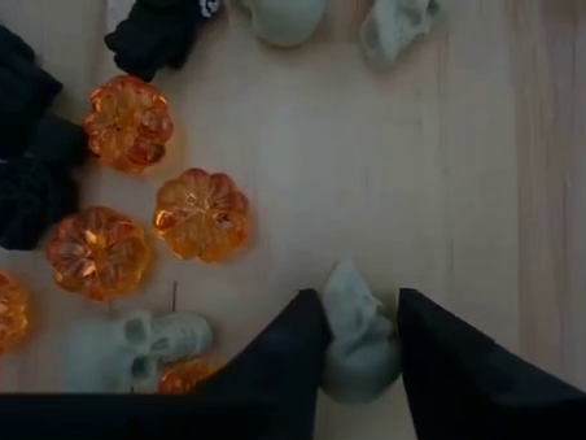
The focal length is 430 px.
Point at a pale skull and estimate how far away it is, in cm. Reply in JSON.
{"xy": [351, 326], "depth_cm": 9.7}
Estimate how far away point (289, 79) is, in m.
0.12
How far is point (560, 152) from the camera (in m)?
0.12
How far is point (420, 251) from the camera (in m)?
0.12
